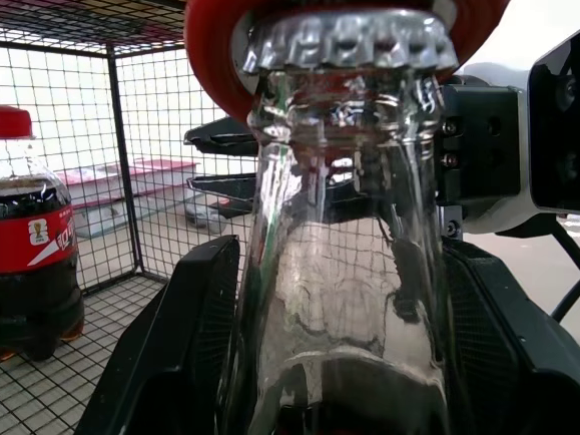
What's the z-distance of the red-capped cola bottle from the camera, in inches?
8.8
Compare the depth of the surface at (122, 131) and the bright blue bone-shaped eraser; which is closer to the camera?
Not in the image.
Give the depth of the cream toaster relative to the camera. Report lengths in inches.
Not found.
